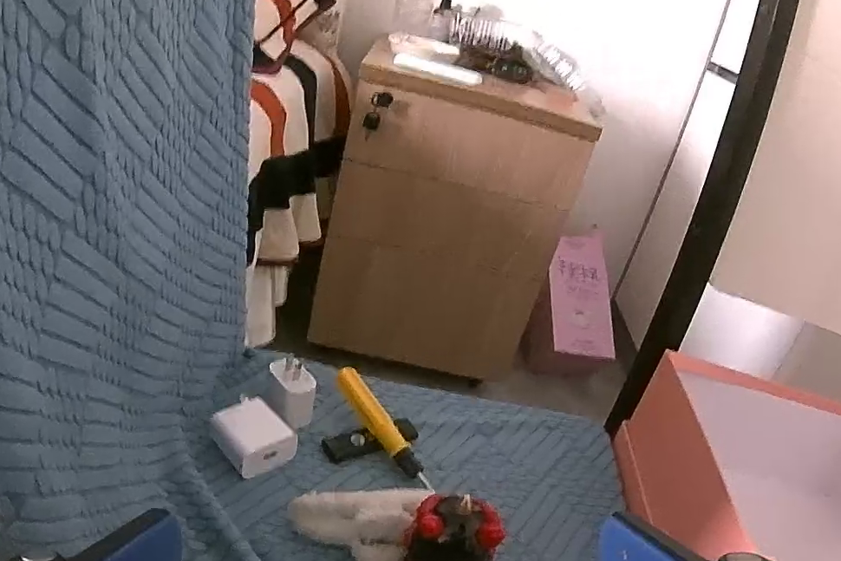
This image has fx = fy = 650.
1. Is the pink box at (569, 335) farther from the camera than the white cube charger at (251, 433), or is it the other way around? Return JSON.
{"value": "pink box"}
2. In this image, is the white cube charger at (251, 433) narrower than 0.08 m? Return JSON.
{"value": true}
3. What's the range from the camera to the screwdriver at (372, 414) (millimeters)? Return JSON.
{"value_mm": 533}
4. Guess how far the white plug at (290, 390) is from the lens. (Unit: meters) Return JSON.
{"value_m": 0.518}
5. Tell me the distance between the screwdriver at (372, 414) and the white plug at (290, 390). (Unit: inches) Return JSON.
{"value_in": 2.8}
